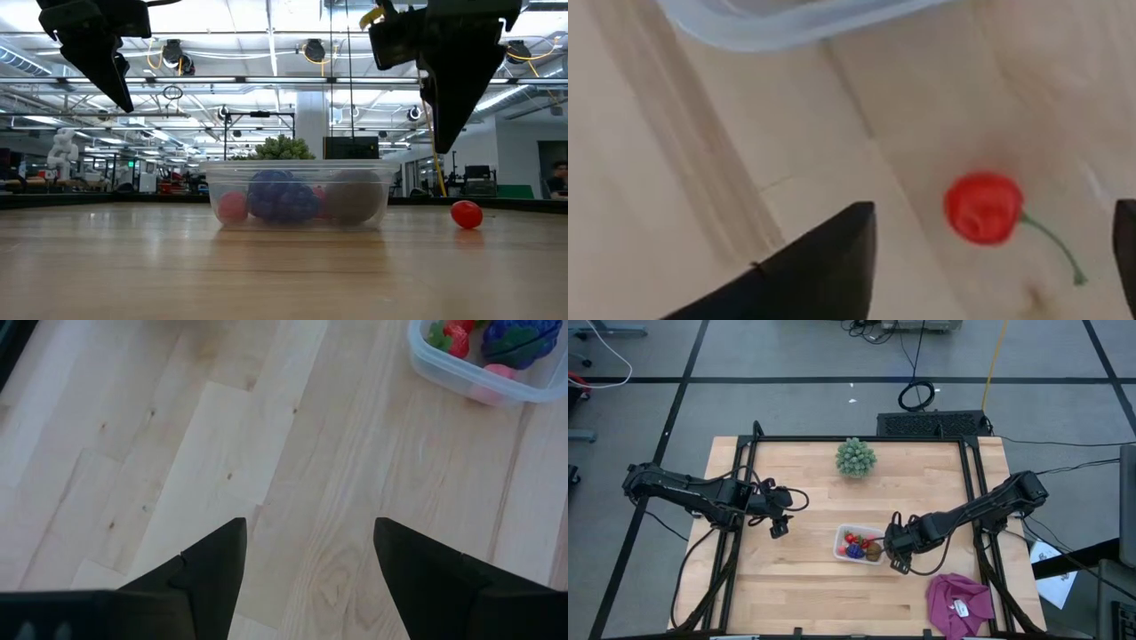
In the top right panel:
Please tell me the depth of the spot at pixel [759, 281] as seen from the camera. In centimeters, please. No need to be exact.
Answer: 7 cm
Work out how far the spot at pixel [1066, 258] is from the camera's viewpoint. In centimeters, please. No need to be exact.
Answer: 18 cm
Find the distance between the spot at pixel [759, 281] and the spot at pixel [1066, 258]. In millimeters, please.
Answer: 135 mm
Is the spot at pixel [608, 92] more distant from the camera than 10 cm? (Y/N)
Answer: Y
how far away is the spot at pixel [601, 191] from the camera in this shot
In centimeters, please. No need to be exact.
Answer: 21 cm
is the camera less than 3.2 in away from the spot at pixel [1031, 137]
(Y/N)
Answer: N
